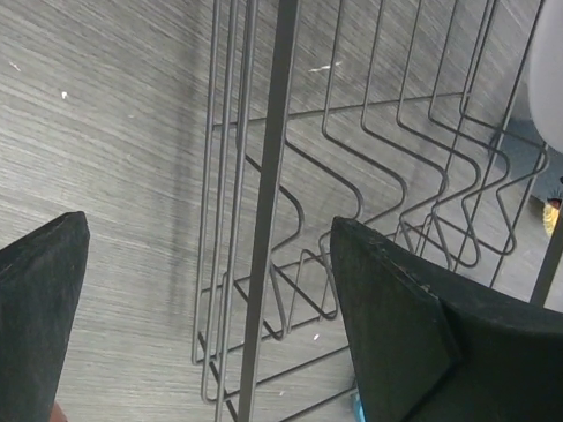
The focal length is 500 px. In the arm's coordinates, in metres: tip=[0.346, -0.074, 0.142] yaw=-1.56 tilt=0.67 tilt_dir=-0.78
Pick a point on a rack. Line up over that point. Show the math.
Rack: at (380, 122)
Spot straight below the gripper: (85, 112)
Error right in the image: about 0.207 m
Error up in the image: about -0.039 m
Image right, in the arm's axes = (cos(yaw), sin(yaw)) = (cos(-1.56), sin(-1.56)) = (0.011, -1.000)
Image up, in the arm's axes = (-sin(yaw), cos(yaw)) = (1.000, 0.011)
Move = error right * image right + error up * image up = 0.207 * (0.011, -1.000) + (-0.039) * (1.000, 0.011) = (-0.037, -0.207) m
New position = tip + move = (0.346, -0.074) + (-0.037, -0.207) = (0.309, -0.281) m
Length of the move = sqrt((-0.037)^2 + (-0.207)^2) = 0.210 m
Already lined up (within 0.02 m)? 0.210 >= 0.02, so no
